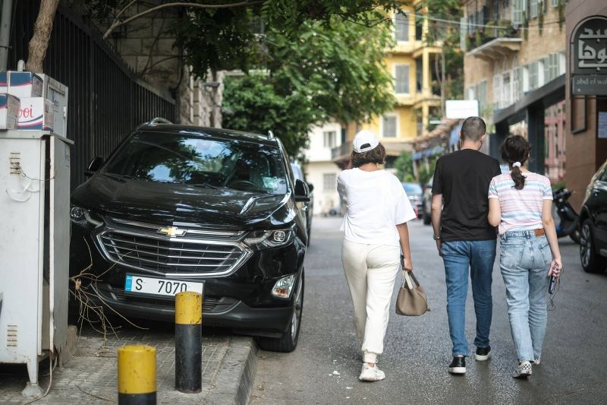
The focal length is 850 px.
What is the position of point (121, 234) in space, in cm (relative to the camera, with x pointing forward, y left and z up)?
(650, 138, -24)

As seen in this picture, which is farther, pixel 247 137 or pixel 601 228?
pixel 601 228

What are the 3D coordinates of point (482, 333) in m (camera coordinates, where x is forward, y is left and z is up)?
(6.87, -1.44, -1.05)

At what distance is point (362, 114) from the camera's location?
2938 centimetres

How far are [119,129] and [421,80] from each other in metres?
54.6

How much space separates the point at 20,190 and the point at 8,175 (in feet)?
0.35

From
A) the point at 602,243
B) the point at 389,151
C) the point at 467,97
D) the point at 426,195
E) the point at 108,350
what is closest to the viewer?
the point at 108,350

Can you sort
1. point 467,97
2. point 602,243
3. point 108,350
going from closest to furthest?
point 108,350
point 602,243
point 467,97

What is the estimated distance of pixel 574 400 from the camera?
569 cm

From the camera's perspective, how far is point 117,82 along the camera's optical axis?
10.9m

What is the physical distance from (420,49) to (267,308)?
5688 cm

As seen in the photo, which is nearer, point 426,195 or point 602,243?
point 602,243

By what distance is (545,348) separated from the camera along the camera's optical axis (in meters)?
7.38

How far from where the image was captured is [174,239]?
6.42 m

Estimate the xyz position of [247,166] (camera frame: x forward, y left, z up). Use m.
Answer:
(7.98, 0.52, 0.34)

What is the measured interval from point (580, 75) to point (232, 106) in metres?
12.0

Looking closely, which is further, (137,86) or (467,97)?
(467,97)

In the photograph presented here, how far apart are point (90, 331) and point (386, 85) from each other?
22.6m

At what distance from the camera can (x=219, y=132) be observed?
27.9ft

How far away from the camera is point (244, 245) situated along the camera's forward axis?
653 cm

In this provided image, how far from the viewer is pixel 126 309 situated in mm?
6414

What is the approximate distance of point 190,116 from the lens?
61.2 feet

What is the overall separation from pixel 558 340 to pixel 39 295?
4.77 metres
